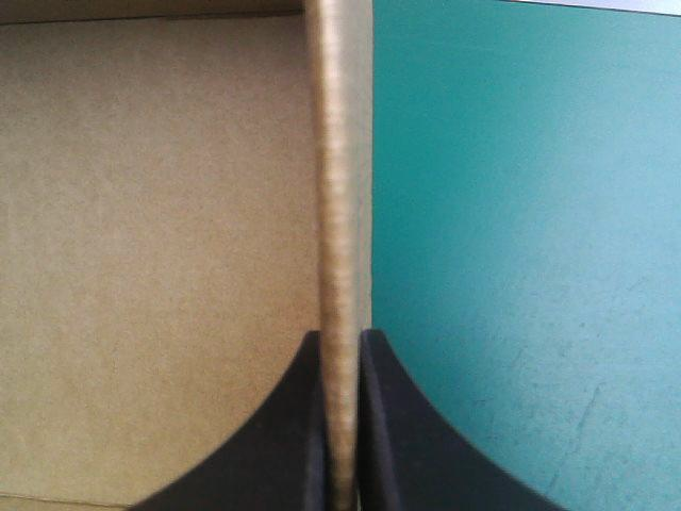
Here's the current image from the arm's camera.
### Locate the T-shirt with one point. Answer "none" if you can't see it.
none

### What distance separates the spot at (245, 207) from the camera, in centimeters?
Around 16.6 cm

